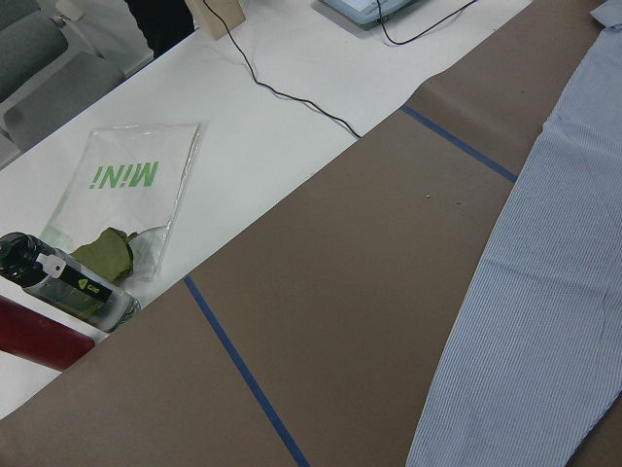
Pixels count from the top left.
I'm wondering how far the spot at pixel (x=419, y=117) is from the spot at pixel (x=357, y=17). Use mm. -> around 402 millimeters
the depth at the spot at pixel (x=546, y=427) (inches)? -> around 16.4 inches
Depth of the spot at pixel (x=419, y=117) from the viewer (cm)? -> around 65.1 centimeters
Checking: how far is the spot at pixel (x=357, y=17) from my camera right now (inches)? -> around 36.8 inches
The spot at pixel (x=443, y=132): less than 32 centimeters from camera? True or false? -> false
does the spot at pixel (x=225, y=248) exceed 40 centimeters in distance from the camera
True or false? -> true
